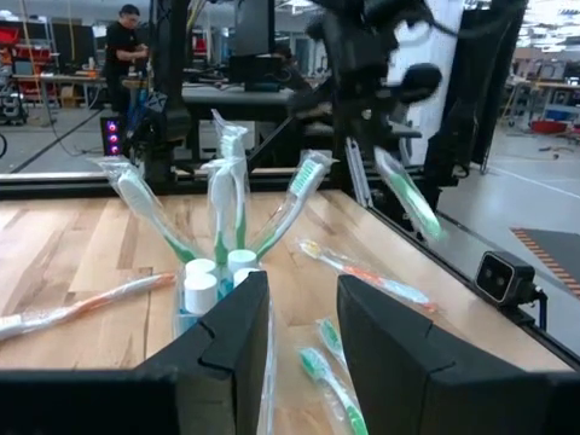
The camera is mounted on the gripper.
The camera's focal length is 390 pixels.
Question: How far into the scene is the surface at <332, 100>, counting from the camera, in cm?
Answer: The camera is 49.3 centimeters from the surface at <332, 100>.

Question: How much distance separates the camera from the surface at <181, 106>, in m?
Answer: 0.672 meters.

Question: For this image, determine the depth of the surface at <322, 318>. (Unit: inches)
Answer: Depth: 16.0 inches.

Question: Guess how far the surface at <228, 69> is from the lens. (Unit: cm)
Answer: Its depth is about 130.1 centimeters.

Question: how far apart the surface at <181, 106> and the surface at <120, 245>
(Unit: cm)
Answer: I get 27.9 centimeters.

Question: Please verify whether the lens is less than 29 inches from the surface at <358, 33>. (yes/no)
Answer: yes

